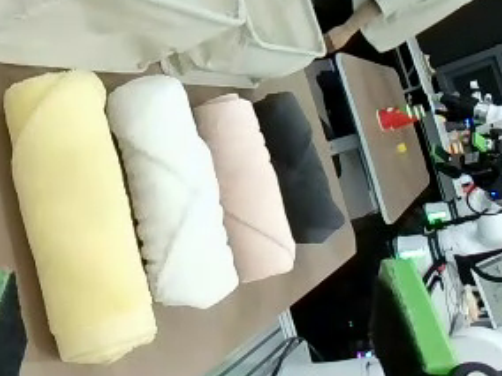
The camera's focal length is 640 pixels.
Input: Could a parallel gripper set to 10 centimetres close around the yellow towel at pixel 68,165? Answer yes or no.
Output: Yes.
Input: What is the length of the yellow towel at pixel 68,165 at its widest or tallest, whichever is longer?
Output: 21.2 centimetres.
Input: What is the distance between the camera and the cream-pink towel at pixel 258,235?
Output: 68.9 centimetres.
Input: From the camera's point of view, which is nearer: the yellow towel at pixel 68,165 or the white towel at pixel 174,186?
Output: The yellow towel.
